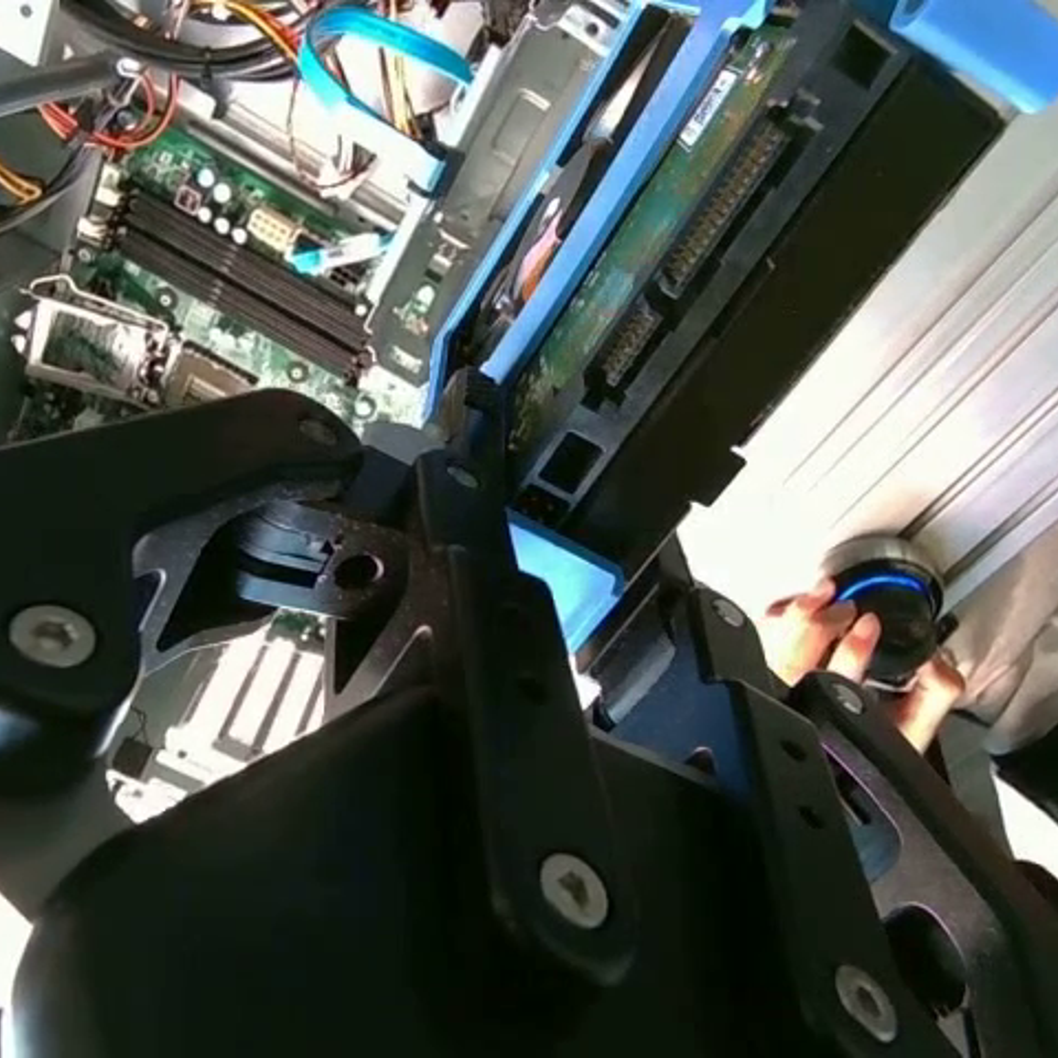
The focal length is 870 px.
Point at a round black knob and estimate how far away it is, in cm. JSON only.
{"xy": [887, 600], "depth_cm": 46.7}
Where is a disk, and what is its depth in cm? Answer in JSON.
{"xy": [657, 311], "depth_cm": 11.8}
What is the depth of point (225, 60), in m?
0.34
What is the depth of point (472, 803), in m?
0.07
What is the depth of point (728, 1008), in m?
0.07
